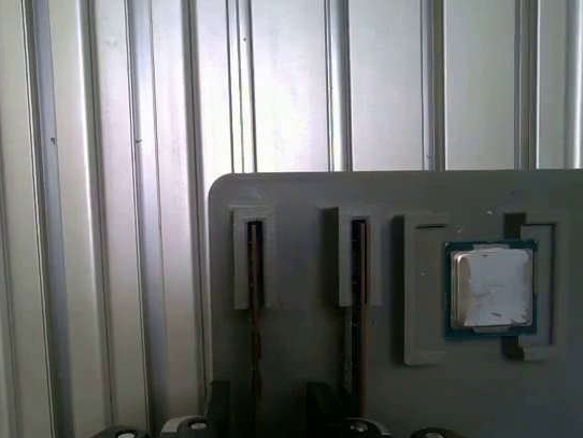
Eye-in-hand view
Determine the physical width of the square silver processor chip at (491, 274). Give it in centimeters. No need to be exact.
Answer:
3 cm
